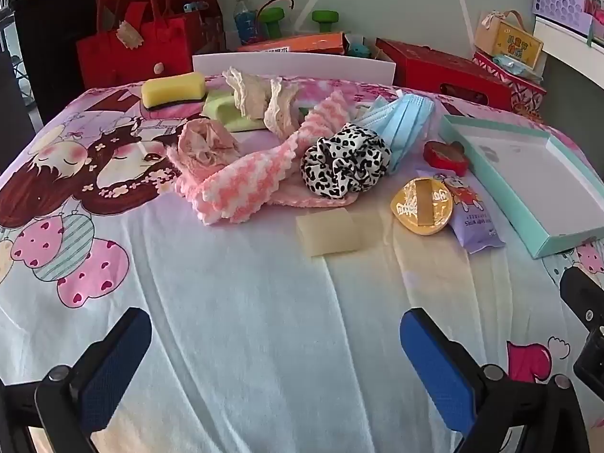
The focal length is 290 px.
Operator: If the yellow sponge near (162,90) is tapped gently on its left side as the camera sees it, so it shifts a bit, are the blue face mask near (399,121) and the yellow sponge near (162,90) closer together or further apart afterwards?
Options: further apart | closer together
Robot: closer together
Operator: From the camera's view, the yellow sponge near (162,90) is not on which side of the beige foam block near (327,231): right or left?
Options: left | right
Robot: right
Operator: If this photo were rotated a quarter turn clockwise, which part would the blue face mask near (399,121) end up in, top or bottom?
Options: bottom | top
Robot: bottom
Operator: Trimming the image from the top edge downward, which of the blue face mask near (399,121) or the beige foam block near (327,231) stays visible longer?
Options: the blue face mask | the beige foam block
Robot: the beige foam block
